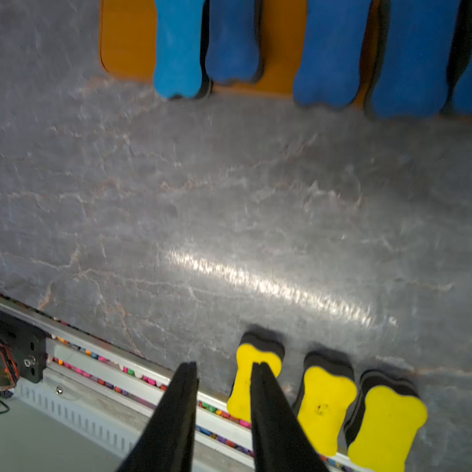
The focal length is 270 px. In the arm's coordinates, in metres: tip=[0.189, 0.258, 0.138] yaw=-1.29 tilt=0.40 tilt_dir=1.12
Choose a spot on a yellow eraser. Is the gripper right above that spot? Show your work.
Yellow eraser: pixel (256, 351)
Going straight down, the gripper lands at: (270, 264)
Offset right in the image ≈ -0.006 m
Offset up in the image ≈ -0.065 m
Image right, in the arm's axes = (cos(yaw), sin(yaw)) = (cos(-1.29), sin(-1.29)) = (0.277, -0.961)
Image up, in the arm's axes = (-sin(yaw), cos(yaw)) = (0.961, 0.277)
Move = offset right × image right + offset up × image up = -0.006 × (0.277, -0.961) + (-0.065) × (0.961, 0.277) = (-0.064, -0.012) m
New position = tip + move = (0.189, 0.258) + (-0.064, -0.012) = (0.125, 0.246) m
Distance to move = √((-0.064)² + (-0.012)²) = 0.065 m
Lined up (within 0.02 m)? 0.065 ≥ 0.02, so no
